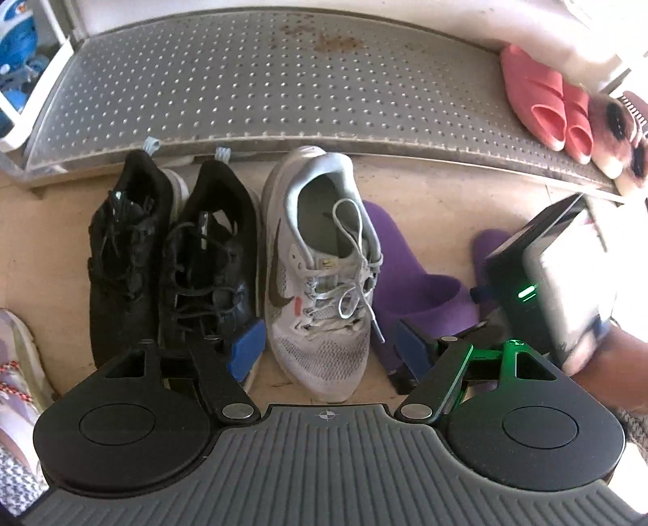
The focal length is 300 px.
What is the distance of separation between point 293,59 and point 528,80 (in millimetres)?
396

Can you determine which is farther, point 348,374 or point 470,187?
point 470,187

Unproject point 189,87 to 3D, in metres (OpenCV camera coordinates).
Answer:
(-0.171, -0.204, 0.302)

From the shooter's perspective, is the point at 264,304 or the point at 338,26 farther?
the point at 338,26

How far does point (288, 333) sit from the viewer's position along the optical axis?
0.27 metres

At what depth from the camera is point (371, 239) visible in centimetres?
25.4

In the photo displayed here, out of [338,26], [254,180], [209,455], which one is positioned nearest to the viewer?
[209,455]

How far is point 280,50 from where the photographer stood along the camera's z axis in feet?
1.11

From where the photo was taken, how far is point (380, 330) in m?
0.30

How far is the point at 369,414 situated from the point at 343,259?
0.20 metres

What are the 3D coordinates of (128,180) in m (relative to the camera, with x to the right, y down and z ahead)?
(-0.179, -0.065, 0.222)

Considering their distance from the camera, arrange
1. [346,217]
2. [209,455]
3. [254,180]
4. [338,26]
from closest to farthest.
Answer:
1. [209,455]
2. [346,217]
3. [254,180]
4. [338,26]

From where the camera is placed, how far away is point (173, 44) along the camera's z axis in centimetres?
31.7

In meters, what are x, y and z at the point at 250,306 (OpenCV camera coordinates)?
(-0.069, 0.046, 0.258)

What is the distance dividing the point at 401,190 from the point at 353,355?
213mm

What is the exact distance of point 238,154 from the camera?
0.30 m

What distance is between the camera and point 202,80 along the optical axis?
307mm

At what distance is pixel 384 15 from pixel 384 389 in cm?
57.4

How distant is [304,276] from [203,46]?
35.2cm

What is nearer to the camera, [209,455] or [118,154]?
[209,455]

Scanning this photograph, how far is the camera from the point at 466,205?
38.4 centimetres

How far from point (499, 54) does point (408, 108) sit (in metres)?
0.35

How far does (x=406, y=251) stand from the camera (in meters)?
0.33
